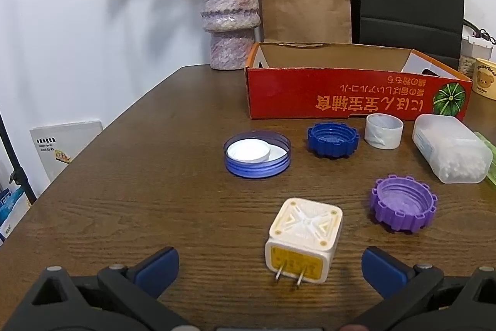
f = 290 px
Operator: Please tell me the depth of the desk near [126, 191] as seen from the camera. Use metres. Answer in JSON.
Robot: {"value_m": 0.266}
Operator: Width of the cream plug adapter please. Use metres. Answer in JSON.
Robot: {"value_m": 0.041}
Operator: camera to the cream plug adapter distance pls
Use metres. Answer in JSON.
Robot: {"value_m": 0.166}
